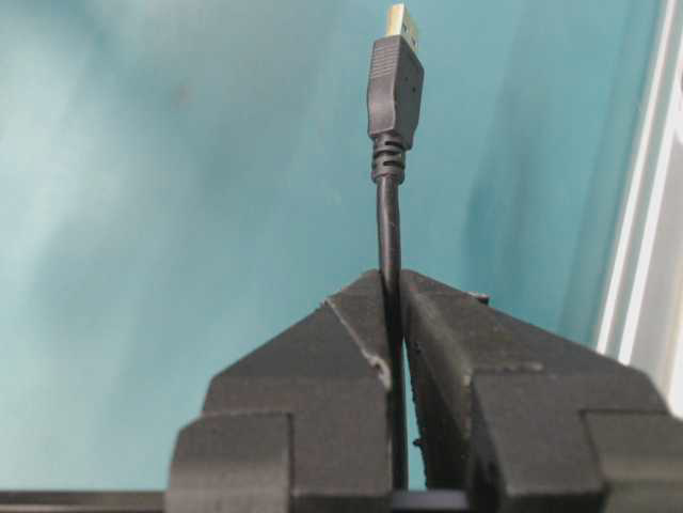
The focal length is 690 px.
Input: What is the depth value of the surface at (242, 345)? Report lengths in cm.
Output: 22
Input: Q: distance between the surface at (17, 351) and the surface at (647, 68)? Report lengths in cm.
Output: 22
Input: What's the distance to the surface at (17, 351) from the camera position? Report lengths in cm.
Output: 22
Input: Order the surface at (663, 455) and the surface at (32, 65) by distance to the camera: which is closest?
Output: surface at (663, 455)
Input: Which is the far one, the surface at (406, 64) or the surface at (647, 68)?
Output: surface at (647, 68)
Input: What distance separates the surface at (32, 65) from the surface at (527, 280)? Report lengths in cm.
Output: 18
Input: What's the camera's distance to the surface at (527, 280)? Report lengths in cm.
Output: 22
